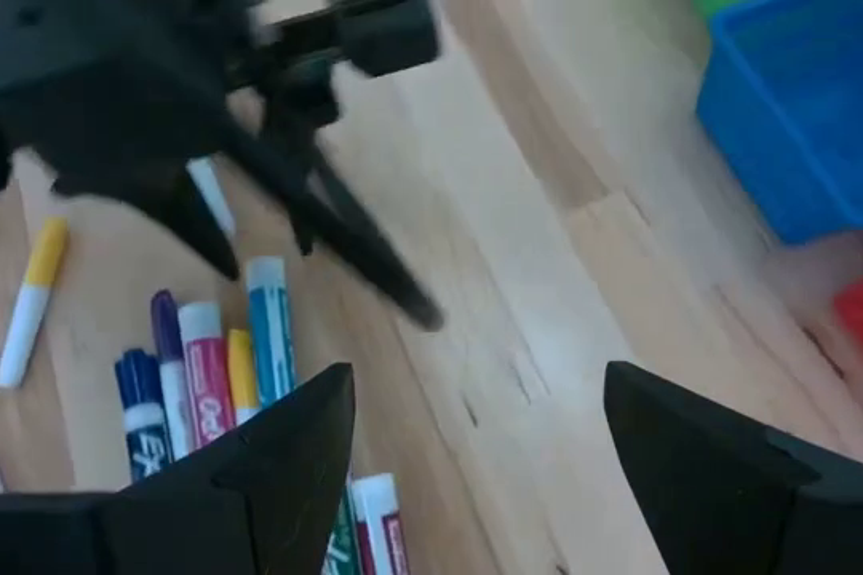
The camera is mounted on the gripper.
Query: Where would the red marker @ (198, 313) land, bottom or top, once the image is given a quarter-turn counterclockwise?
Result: Bottom
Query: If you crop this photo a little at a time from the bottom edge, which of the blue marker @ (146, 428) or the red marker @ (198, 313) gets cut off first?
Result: The blue marker
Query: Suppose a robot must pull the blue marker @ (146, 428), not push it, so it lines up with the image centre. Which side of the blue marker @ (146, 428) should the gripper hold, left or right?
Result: Right
